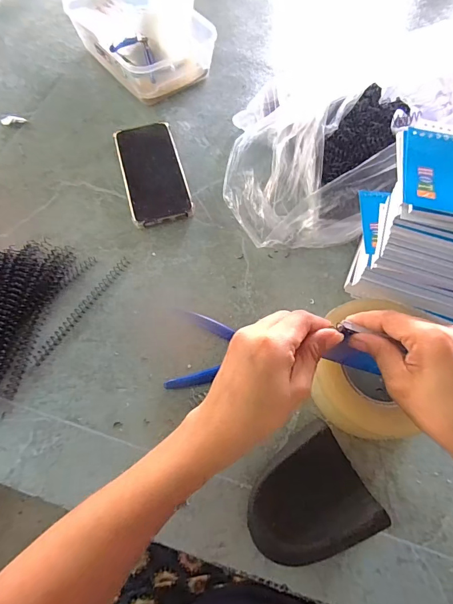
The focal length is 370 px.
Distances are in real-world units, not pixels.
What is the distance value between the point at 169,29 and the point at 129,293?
435 mm

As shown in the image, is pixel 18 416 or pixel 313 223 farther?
pixel 313 223

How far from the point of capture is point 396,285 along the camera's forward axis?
1.245 ft

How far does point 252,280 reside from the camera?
446 millimetres

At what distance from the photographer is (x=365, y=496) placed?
13.45 inches

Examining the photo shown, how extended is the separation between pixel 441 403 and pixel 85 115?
0.611 m

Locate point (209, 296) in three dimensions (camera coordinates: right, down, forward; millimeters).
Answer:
(-19, -8, 437)

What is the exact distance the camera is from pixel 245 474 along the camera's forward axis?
36.6 cm

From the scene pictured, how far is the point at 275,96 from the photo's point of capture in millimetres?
496

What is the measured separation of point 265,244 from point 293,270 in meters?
0.047

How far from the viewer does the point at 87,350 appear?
1.365 feet

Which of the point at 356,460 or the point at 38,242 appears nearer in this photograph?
the point at 356,460

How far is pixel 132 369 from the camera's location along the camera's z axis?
16.04 inches

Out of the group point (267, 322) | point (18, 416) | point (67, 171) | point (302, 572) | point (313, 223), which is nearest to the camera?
point (267, 322)

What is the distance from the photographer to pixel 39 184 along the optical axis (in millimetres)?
511

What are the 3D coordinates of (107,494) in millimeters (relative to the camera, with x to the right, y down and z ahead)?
(-82, 131, 270)

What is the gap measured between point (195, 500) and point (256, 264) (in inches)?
10.13

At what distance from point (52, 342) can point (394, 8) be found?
0.878 m

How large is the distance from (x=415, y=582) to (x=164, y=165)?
530mm

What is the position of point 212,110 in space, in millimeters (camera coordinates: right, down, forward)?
(-23, -310, 568)

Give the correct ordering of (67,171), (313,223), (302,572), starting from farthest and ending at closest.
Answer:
(67,171)
(313,223)
(302,572)

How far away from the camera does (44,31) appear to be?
0.653m
